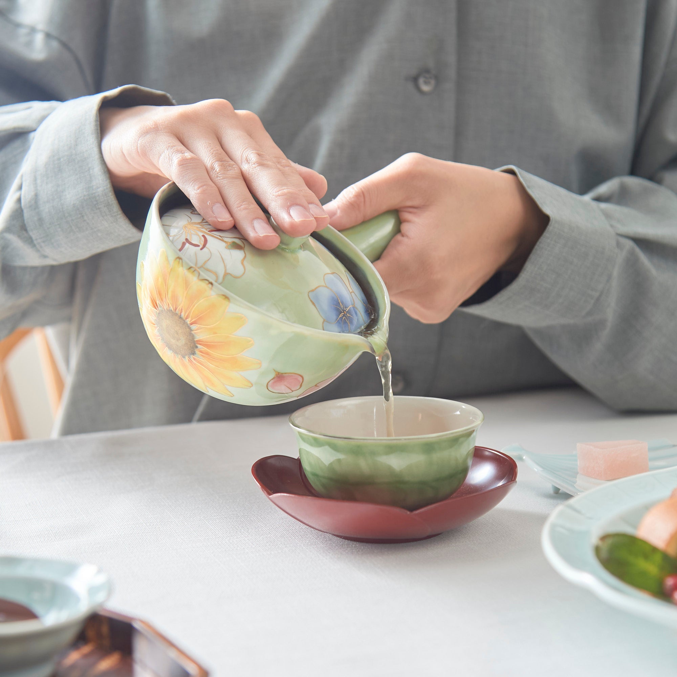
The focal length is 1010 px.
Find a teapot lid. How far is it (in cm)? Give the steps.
Location: (272, 273)
Opposite edges: (160, 220), (371, 315)
Apparent size = sqrt((371 - 160)^2 + (315 - 220)^2) = 231 px
Actual size: about 10.7 cm
Distance from the camera = focal length * actual size / apparent size = 1010 * 10.7 / 231 = 46.8 cm
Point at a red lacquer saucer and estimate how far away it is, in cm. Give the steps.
Location: (386, 518)
Opposite edges: (276, 503), (503, 497)
Apparent size = sqrt((503 - 276)^2 + (503 - 497)^2) = 227 px
Actual size: about 10.2 cm
Distance from the camera = focal length * actual size / apparent size = 1010 * 10.2 / 227 = 45.4 cm
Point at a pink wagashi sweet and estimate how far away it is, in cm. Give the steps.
Location: (612, 458)
Opposite edges: (578, 460), (648, 457)
Apparent size = sqrt((648 - 578)^2 + (460 - 457)^2) = 70 px
Actual size: about 3.5 cm
Distance from the camera = focal length * actual size / apparent size = 1010 * 3.5 / 70 = 50.5 cm
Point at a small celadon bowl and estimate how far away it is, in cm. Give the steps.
Location: (382, 458)
Opposite edges: (298, 449), (473, 449)
Apparent size = 473 - 298 = 175 px
Actual size: about 7.9 cm
Distance from the camera = focal length * actual size / apparent size = 1010 * 7.9 / 175 = 45.6 cm
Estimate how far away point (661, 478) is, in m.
0.432
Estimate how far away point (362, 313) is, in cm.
49.9
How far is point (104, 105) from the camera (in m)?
0.630
